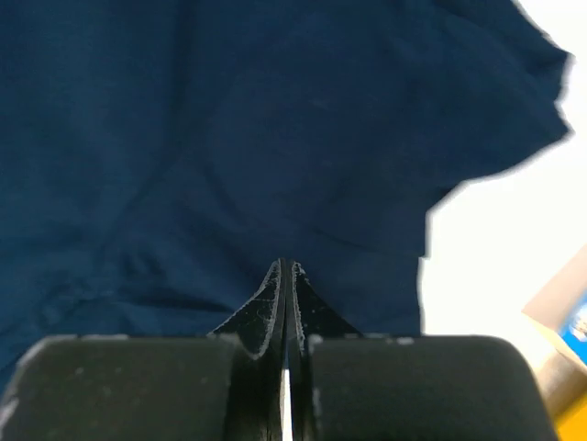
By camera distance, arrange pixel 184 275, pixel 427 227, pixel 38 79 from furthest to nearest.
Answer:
pixel 427 227 → pixel 184 275 → pixel 38 79

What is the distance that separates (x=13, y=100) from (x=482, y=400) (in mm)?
178

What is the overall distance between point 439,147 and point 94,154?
0.529 ft

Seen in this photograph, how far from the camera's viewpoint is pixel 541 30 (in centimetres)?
18.0

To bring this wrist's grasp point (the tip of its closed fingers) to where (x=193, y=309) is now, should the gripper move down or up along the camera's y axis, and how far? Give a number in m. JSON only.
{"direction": "down", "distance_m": 0.023}

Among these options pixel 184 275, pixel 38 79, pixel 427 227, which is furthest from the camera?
pixel 427 227

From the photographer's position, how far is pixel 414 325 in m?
0.213

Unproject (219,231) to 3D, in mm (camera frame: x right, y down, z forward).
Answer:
(-35, 5, 172)

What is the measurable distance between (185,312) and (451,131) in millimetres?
160

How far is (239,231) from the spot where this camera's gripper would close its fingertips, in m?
0.038

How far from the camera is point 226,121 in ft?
0.505

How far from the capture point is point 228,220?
172mm

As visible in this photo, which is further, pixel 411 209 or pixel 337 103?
pixel 411 209

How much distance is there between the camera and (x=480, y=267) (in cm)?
21.7

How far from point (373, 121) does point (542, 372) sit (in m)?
0.229

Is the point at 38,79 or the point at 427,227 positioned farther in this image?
the point at 427,227

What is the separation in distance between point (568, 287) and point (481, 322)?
5.7cm

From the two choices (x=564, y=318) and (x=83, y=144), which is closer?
(x=83, y=144)

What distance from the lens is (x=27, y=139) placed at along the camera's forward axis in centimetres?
14.5

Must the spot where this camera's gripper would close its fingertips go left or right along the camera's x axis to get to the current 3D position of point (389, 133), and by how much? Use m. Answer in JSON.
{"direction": "right", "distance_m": 0.049}

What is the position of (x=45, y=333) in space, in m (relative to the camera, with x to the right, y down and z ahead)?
(-0.115, 0.052, 0.165)

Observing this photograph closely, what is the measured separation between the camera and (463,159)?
0.603 ft

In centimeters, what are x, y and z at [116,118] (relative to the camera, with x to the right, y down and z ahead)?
(-7.4, -4.3, 14.9)

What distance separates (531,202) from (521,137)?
0.049 meters

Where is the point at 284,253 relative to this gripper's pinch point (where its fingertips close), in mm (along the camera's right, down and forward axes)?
(-2, -5, 34)

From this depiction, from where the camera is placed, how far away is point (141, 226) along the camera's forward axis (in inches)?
6.53

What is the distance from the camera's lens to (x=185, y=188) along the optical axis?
0.540 ft
